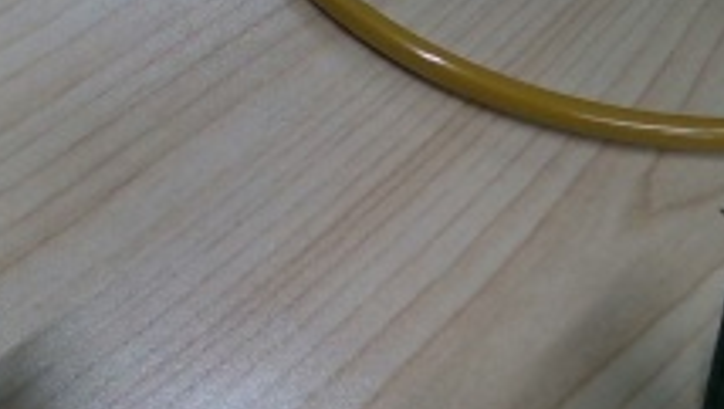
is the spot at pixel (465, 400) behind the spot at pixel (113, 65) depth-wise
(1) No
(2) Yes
(1) No
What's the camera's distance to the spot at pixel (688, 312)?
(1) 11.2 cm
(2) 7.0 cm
(1) 11.2 cm
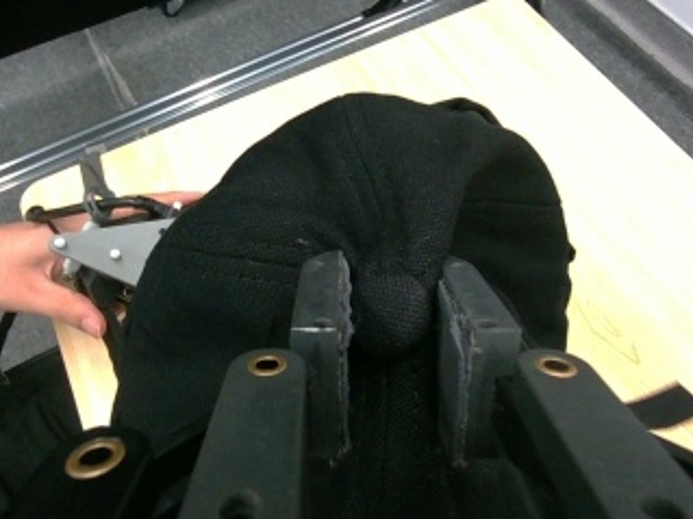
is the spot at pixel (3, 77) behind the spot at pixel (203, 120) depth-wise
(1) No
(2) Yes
(2) Yes
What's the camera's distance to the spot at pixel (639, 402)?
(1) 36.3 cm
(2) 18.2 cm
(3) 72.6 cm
(1) 36.3 cm
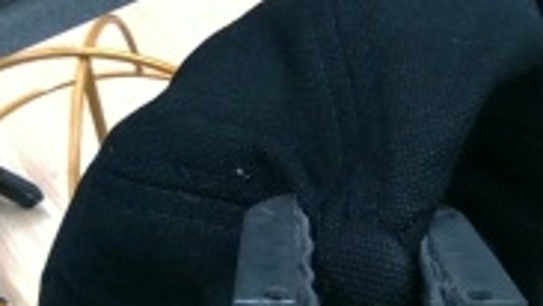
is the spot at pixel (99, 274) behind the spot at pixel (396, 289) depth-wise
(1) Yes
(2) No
(1) Yes
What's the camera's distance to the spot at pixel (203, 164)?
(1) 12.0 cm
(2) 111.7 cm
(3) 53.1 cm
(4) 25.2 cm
(1) 12.0 cm
